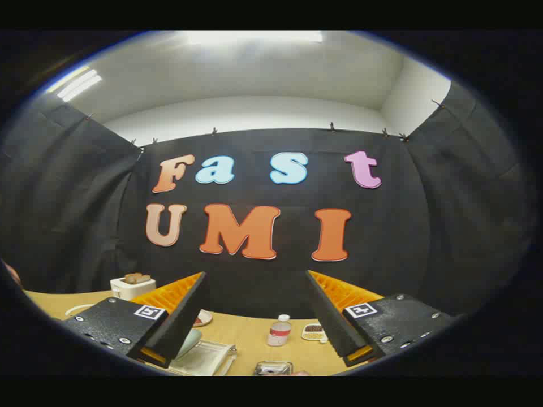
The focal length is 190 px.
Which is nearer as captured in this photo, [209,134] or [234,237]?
[234,237]

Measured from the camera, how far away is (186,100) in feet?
4.694

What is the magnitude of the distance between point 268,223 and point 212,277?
0.346 meters

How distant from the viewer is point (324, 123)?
1303 mm

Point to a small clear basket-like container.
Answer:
(273, 368)

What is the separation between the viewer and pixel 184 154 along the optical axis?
89.6 centimetres

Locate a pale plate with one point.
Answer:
(189,342)

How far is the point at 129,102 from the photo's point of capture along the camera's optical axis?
1.263m

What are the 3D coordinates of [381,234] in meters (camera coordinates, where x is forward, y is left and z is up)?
(0.662, -0.459, -0.138)

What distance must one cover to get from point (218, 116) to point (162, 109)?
2.416 feet

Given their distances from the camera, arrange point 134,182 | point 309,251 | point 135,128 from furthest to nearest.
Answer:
1. point 135,128
2. point 134,182
3. point 309,251

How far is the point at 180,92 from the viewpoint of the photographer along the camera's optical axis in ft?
4.319

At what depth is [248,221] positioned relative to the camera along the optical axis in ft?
2.410

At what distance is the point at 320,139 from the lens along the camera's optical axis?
32.46 inches

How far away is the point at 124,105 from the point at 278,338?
8.335ft

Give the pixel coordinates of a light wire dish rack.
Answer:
[206,359]

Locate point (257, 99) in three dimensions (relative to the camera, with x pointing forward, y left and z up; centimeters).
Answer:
(140.5, 9.4, 106.9)

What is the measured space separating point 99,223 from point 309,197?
1.132m

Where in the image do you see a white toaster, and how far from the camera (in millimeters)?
(132, 290), 465 millimeters

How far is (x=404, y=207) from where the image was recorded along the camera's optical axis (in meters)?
0.678

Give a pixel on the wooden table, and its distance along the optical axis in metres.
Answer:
(246,333), 0.463 metres

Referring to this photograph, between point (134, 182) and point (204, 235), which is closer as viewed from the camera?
point (204, 235)

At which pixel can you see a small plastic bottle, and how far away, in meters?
(279, 330), 0.375 meters
